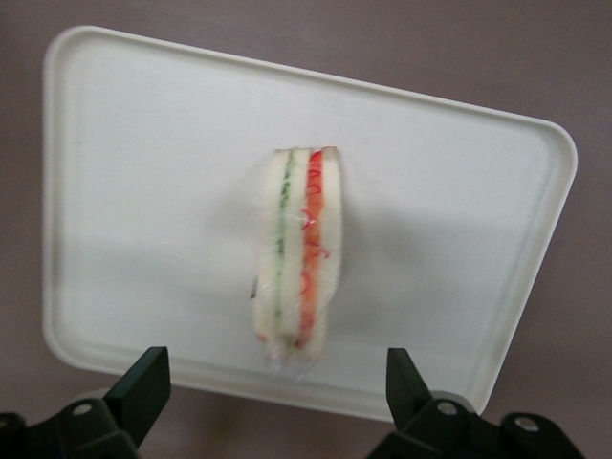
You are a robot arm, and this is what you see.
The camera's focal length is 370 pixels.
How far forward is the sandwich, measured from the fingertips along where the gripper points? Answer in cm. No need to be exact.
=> 6
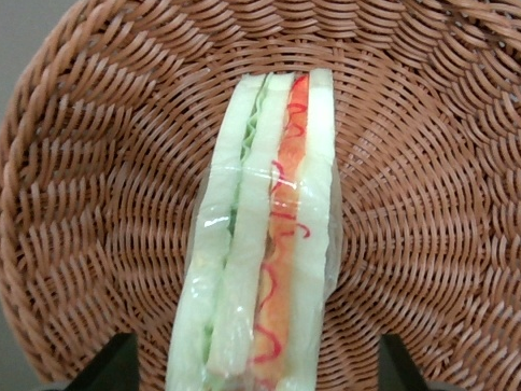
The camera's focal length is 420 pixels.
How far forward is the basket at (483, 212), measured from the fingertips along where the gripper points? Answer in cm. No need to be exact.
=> 7
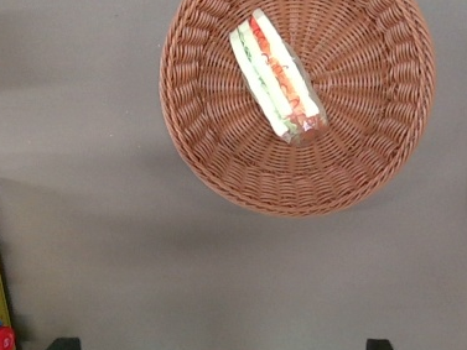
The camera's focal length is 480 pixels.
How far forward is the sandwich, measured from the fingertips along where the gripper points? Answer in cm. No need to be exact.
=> 32
